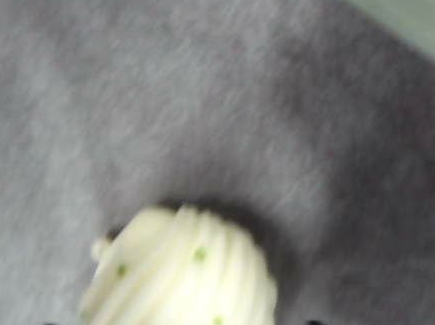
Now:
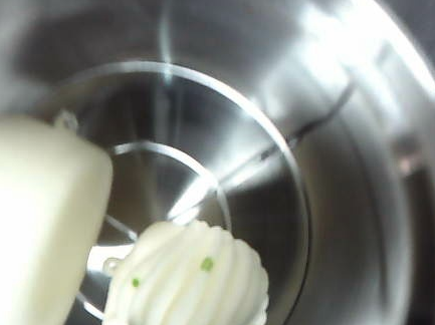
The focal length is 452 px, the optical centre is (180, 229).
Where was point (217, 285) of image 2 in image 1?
moved
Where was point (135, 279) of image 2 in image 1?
moved
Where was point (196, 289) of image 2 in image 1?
moved
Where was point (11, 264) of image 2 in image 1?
out of view
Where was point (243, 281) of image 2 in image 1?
moved
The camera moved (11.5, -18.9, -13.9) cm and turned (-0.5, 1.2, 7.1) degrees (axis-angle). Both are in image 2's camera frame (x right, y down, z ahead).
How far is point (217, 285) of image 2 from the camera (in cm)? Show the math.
In image 1: it moved, so can't triangulate
Depth ≈ 11.0 cm
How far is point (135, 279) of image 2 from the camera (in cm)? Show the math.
In image 1: it moved, so can't triangulate
Depth ≈ 11.5 cm
